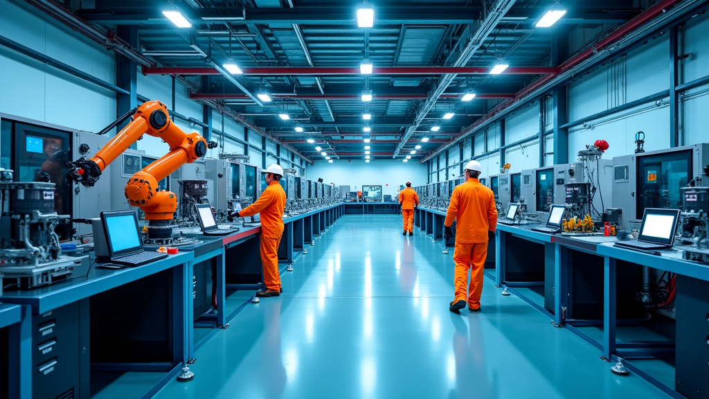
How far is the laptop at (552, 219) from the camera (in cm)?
330.3
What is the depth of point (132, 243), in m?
1.86
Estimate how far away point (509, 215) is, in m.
4.25
